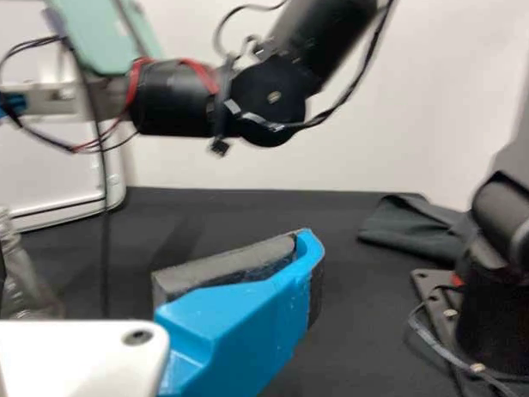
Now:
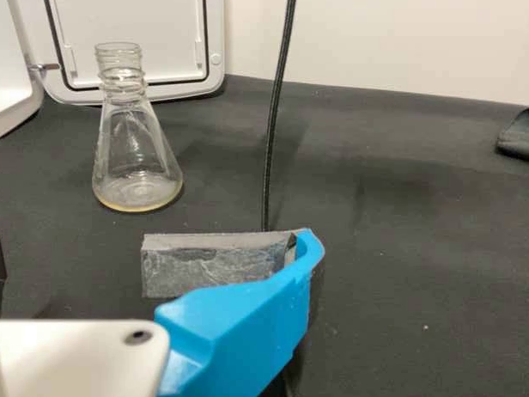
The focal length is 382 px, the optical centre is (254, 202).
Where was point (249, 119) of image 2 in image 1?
[147, 232]
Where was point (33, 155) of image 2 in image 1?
out of view
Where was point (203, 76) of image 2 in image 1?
[103, 195]
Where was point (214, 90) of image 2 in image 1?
[116, 206]
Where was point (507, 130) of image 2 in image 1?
[368, 218]
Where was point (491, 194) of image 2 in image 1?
[347, 285]
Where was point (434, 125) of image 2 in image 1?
[310, 220]
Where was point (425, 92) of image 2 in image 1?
[307, 188]
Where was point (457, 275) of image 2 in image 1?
[307, 374]
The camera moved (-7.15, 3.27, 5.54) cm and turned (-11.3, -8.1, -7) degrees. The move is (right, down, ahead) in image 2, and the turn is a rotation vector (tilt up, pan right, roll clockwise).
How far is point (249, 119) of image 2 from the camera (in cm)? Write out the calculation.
Match in image 1: (147, 232)
Lens distortion: small
With the camera's turn undone = (147, 232) rotated by (11.3, 8.1, 7) degrees = (205, 147)
Shift in x = 205 - 249 = -44 px
Pixels from centre = 205 - 254 = -49 px
Depth = (focal length * move right - pixels from centre * move ahead) / shift = (382 * (-7.15) - (-49) * 5.54) / (-44) = (-2731.3 - (-271.46)) / (-44) = -2459.84 / (-44) = 55.9 cm
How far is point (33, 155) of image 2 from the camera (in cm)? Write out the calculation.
Match in image 1: out of view, so can't triangulate
Depth by eye: about 43.6 cm
